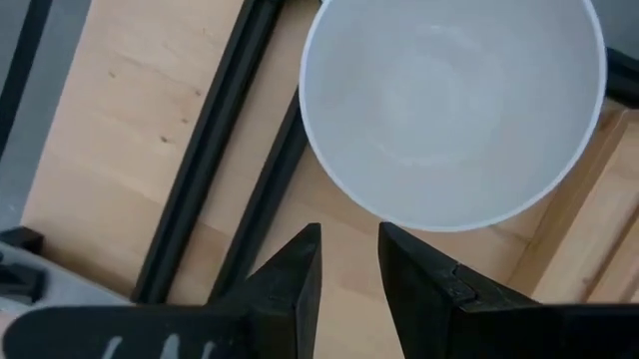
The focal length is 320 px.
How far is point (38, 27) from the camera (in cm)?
23.8
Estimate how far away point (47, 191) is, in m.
0.240
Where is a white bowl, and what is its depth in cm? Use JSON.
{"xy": [450, 110], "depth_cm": 22.4}
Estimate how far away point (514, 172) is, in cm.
17.9
